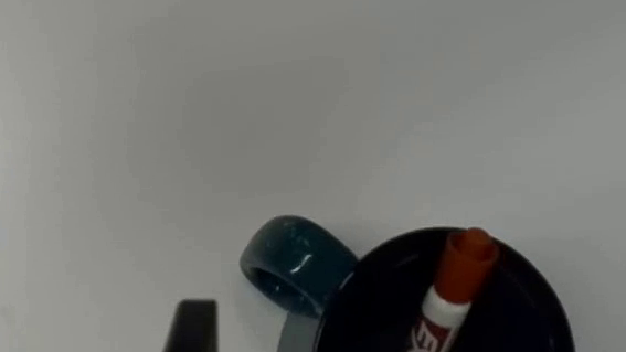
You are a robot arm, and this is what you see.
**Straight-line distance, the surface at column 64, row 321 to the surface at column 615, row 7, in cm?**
32.6cm

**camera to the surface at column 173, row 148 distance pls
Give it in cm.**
37.7cm

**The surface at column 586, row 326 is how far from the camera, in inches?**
16.2in

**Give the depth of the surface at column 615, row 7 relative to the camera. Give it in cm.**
44.8cm

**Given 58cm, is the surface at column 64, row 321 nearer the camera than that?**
Yep

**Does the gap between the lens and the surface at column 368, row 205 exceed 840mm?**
Nope

